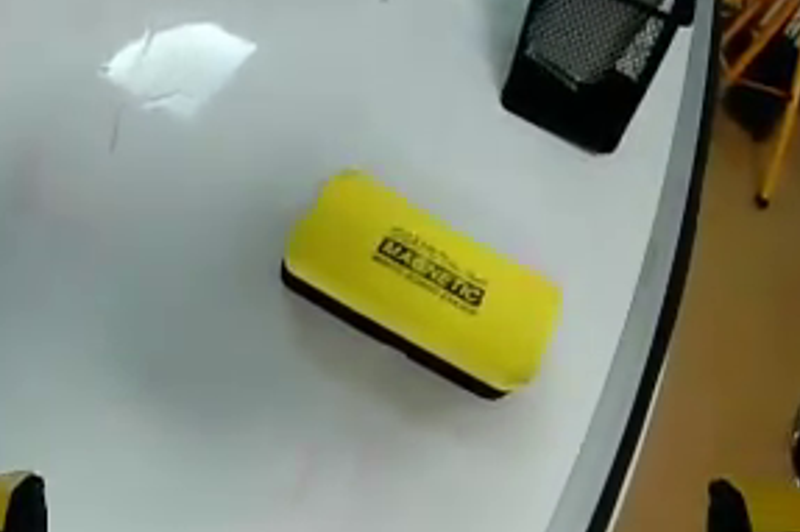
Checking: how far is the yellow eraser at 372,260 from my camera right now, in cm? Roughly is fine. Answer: It's 23 cm away.
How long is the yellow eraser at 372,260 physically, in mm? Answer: It's about 108 mm long.
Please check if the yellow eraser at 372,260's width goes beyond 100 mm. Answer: No.
